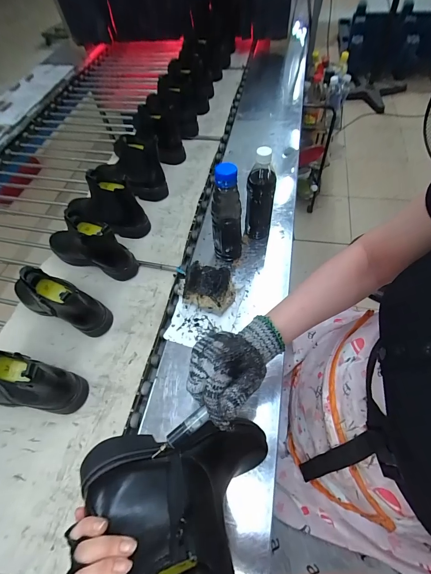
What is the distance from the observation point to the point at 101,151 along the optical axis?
1.01 meters

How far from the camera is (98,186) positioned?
667 mm

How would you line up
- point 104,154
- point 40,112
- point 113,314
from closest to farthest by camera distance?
point 113,314 < point 104,154 < point 40,112

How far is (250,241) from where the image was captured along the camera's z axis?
2.273 ft

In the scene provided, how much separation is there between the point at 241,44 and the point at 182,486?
1647mm

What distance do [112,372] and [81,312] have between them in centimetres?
13.5

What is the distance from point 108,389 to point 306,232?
1.49 metres

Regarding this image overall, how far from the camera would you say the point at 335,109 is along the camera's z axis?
4.100ft

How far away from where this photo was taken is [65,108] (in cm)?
120.0

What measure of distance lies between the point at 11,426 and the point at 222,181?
0.59 metres

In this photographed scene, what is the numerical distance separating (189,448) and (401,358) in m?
0.27

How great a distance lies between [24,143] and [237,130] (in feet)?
2.62

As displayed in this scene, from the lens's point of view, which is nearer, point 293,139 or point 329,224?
point 293,139

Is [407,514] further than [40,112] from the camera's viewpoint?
No

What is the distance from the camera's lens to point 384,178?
168.7cm

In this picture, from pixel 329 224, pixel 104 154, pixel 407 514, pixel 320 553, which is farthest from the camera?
pixel 329 224

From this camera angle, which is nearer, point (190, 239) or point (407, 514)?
point (407, 514)

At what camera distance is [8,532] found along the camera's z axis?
445 mm

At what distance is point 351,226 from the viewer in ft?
5.70

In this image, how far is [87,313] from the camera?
21.95 inches

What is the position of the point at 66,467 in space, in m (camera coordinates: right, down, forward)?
(-0.252, 0.306, 0.485)

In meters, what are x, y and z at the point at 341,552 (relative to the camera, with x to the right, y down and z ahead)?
(0.171, 0.361, 0.388)

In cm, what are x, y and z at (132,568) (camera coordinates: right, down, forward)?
(-6.9, 23.4, 23.8)
